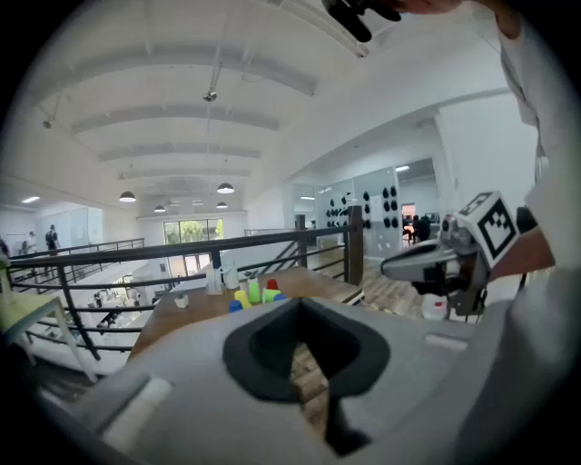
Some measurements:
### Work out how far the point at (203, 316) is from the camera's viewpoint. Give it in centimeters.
46.3 centimeters

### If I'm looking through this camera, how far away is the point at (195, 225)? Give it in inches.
195.7 inches

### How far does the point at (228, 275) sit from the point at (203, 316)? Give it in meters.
0.289 meters

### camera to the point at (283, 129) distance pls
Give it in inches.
114.4 inches

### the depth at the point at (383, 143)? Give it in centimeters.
266.0 centimeters

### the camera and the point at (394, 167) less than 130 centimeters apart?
No

